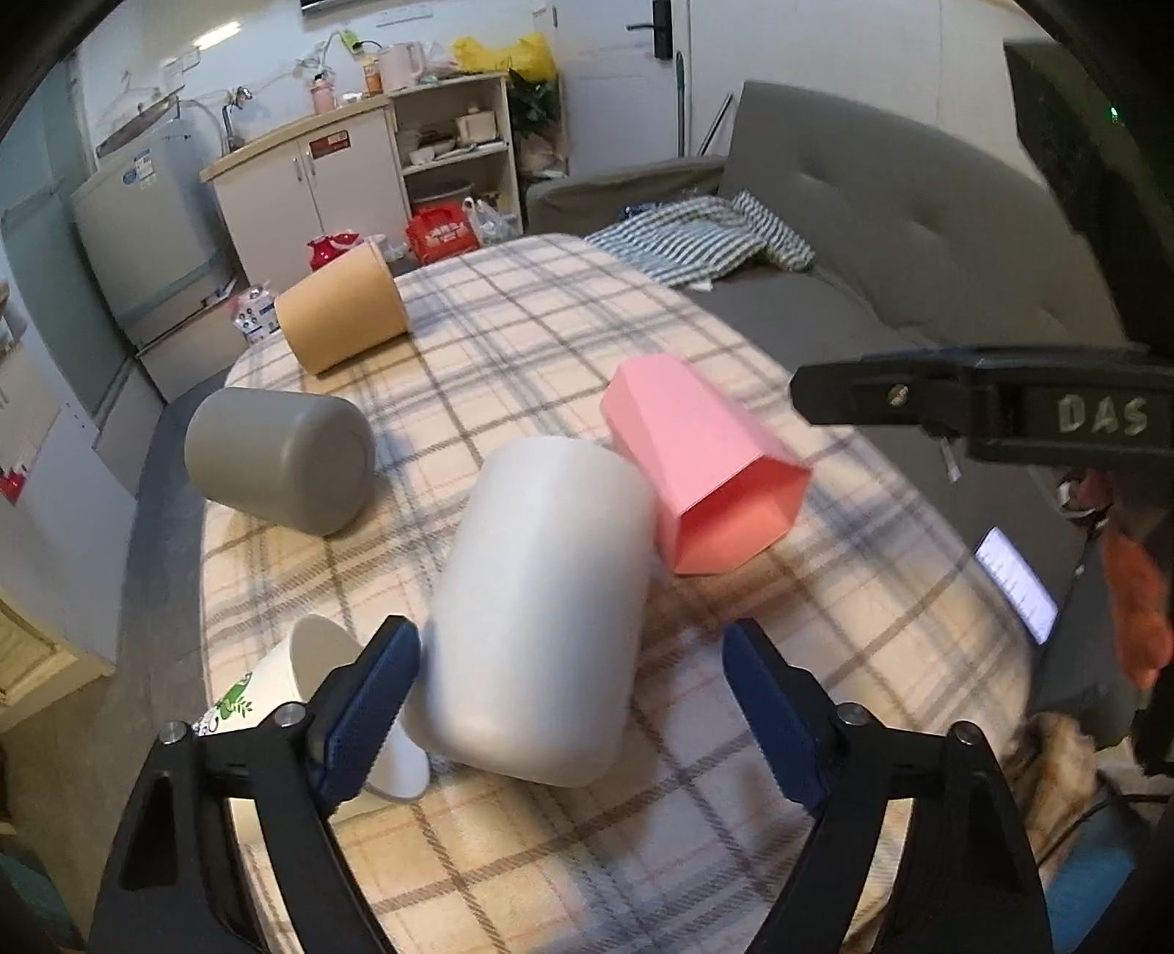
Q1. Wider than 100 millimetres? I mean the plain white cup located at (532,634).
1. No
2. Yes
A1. 1.

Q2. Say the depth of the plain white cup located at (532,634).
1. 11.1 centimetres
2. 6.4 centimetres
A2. 1.

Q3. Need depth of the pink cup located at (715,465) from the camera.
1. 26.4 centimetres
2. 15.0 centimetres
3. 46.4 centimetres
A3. 2.

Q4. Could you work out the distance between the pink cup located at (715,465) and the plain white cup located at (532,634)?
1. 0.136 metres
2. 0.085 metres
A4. 2.

